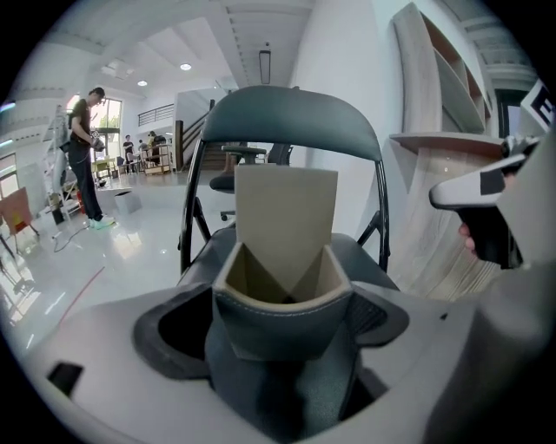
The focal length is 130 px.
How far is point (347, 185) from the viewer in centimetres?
50.2

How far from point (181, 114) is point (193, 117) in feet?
1.626

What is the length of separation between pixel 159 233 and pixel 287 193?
4.291 ft

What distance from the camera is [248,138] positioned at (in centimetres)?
26.0

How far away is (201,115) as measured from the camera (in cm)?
286.2

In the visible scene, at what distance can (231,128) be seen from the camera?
0.246 meters

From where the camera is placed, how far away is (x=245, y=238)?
0.368 feet

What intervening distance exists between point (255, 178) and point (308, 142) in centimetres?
23.8

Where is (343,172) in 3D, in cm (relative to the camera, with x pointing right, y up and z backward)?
(28.5, 22.2, -52.7)

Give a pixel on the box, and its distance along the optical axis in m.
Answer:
(286,228), 0.113 m

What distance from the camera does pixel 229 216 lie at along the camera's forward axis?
1185 millimetres

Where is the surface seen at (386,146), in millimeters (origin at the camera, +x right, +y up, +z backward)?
(312, 221, -289)

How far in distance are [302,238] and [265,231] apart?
1.31 inches

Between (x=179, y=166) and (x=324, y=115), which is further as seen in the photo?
(x=179, y=166)

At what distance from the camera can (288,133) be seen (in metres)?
0.262

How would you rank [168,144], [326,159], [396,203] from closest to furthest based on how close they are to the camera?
[396,203] → [326,159] → [168,144]

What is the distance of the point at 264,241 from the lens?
113mm
